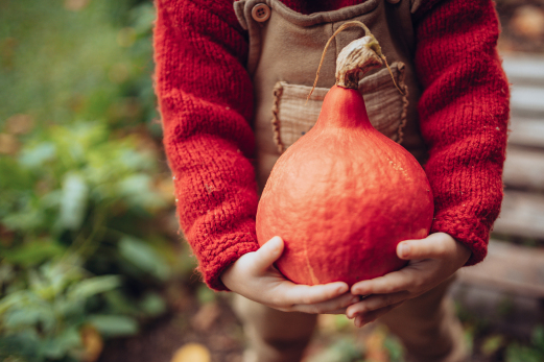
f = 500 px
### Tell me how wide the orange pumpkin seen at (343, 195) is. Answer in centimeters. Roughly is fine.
14cm

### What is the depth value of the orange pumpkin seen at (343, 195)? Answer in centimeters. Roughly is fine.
39cm

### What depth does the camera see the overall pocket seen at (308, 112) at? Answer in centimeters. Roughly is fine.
50cm

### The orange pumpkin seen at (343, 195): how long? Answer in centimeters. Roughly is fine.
20cm

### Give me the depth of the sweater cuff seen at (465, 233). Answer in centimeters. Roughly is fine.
44cm

